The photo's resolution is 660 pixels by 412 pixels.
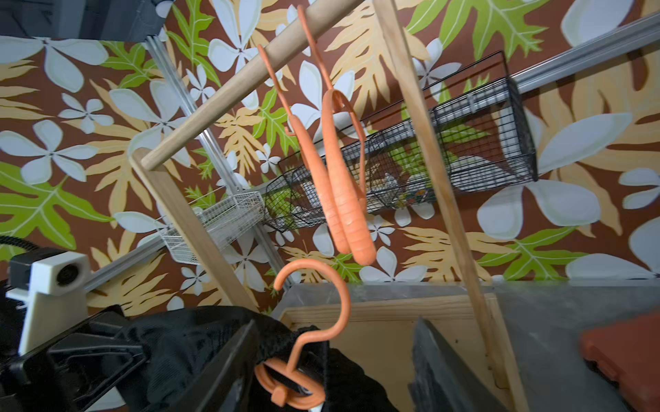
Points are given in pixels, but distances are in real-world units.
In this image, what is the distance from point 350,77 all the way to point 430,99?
0.583 feet

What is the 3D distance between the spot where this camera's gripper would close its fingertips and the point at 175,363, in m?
0.194

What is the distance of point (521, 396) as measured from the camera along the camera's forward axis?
304 millimetres

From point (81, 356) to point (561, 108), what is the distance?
2.275ft

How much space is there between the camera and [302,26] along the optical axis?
0.263 m

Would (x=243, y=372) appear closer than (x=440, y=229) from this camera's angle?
Yes

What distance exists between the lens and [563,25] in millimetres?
337

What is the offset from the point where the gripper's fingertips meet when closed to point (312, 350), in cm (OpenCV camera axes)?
(-1.7, 5.3, 8.3)

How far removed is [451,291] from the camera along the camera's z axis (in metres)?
0.580

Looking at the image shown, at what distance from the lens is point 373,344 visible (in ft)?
1.758

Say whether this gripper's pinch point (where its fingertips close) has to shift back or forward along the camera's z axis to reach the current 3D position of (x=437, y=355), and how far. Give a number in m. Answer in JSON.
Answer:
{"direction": "back", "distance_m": 0.017}

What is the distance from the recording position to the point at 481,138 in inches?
17.68

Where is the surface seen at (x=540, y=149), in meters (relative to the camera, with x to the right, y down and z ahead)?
(0.381, -0.093, 0.414)

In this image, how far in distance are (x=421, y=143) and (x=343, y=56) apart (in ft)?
1.123

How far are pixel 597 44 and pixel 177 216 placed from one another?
0.759 meters

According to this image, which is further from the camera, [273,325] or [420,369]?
[273,325]

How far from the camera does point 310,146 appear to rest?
7.94 inches

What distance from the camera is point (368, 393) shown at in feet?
0.611

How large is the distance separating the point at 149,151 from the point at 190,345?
44.2 cm

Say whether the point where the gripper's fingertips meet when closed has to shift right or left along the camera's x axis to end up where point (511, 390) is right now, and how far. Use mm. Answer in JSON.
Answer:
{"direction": "right", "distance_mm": 245}

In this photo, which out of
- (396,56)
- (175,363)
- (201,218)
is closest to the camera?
(175,363)

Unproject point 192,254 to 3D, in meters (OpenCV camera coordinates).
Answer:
(-0.407, 0.138, 0.690)

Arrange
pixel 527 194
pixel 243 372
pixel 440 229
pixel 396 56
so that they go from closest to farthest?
pixel 243 372, pixel 396 56, pixel 527 194, pixel 440 229

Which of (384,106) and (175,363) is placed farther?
(384,106)

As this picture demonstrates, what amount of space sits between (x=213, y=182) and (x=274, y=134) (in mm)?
318

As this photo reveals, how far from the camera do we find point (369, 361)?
504mm

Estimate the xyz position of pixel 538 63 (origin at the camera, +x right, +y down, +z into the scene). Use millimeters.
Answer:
(333, -210, 365)
